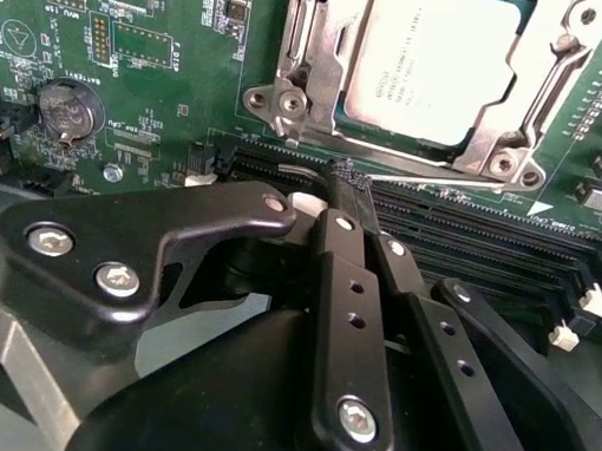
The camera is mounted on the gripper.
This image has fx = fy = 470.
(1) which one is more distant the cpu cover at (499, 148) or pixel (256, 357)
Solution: the cpu cover at (499, 148)
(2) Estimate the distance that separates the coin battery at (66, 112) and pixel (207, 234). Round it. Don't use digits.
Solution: eleven centimetres
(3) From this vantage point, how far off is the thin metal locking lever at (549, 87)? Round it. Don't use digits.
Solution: thirteen centimetres
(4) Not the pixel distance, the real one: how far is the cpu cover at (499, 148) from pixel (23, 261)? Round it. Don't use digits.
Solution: thirteen centimetres
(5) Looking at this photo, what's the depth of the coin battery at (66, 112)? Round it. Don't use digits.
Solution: seventeen centimetres
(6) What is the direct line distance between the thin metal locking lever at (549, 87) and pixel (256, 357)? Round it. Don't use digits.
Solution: eleven centimetres
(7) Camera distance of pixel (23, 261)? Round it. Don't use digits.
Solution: seven centimetres
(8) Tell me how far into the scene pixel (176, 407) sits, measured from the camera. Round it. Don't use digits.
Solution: six centimetres
